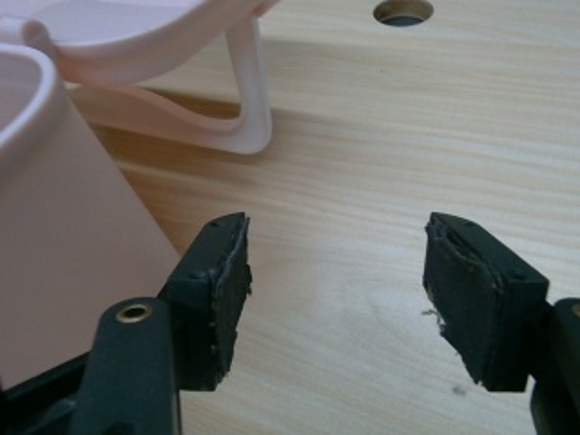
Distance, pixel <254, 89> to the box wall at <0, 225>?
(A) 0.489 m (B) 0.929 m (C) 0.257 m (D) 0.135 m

D

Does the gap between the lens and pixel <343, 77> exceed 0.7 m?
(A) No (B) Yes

A

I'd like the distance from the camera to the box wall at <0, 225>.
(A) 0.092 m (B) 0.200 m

A

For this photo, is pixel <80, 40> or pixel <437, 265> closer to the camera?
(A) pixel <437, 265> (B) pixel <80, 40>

A

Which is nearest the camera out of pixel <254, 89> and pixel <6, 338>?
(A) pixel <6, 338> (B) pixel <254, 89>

A

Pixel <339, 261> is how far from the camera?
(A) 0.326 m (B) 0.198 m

B

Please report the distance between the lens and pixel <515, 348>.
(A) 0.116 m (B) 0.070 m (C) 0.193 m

B

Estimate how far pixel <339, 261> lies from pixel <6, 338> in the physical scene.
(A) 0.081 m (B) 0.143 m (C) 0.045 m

B

